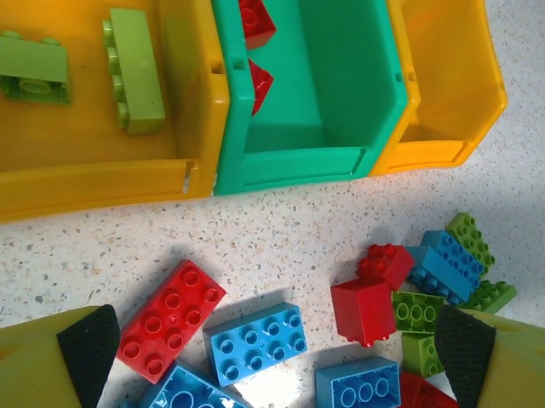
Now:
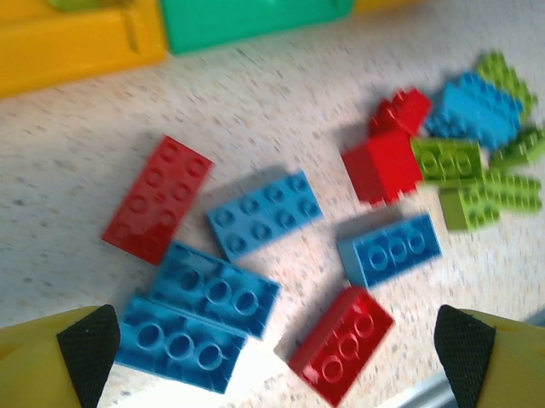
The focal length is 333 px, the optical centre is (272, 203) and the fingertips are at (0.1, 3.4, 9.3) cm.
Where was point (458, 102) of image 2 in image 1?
[434, 262]
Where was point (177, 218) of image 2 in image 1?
[184, 339]
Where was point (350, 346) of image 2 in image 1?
out of view
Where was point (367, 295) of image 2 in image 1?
out of view
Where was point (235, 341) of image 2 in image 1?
out of view
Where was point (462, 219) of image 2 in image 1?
[421, 366]
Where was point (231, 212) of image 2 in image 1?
[232, 340]
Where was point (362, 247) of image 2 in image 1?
[335, 382]
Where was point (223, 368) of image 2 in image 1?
out of view
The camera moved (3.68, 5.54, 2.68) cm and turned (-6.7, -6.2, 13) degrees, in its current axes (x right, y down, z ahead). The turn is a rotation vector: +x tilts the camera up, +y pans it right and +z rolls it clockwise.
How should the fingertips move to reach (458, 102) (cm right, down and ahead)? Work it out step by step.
Match in image 1: (434, 262)
Lens distortion: small
Without the rotation = (434, 262) rotated by (6.7, 6.2, -13) degrees = (485, 181)
Parallax in y = 181 − 102 = 79 px
Pixels from centre = 181 − 203 = -22 px
Depth = (focal length × move down − pixels from centre × move ahead) ÷ parallax = (333 × 5.54 − (-22) × 2.68) ÷ 79 = (1844.82 − (-58.96)) ÷ 79 = 1903.78 ÷ 79 = 24.1 cm
Right of the camera ≈ 13.7 cm
Down from the camera ≈ -7.4 cm
Offset = (right, down, depth) − fingertips = (13.7, -7.4, 24.1) − (0.1, 3.4, 9.3) = (13.6, -10.8, 14.8) cm
Between the fingers? no
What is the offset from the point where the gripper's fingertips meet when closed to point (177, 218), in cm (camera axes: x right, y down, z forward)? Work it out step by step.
Match in image 1: (184, 339)
Lens distortion: small
Without the rotation = (184, 339) rotated by (6.7, 6.2, -13) degrees = (251, 305)
Parallax in y = 305 − 218 = 87 px
Pixels from centre = 305 − 203 = 102 px
Depth = (focal length × move down − pixels from centre × move ahead) ÷ parallax = (333 × 5.54 − 102 × 2.68) ÷ 87 = (1844.82 − 273.36) ÷ 87 = 1571.46 ÷ 87 = 18.1 cm
Right of the camera = (x − centre x) × depth ÷ focal length = (177 − 272) × 18.1 ÷ 333 = -5.2 cm
Down from the camera = (y − centre y) × depth ÷ focal length = (218 − 203) × 18.1 ÷ 333 = 0.8 cm
Offset = (right, down, depth) − fingertips = (-5.2, 0.8, 18.1) − (0.1, 3.4, 9.3) = (-5.3, -2.6, 8.8) cm
Between the fingers? no
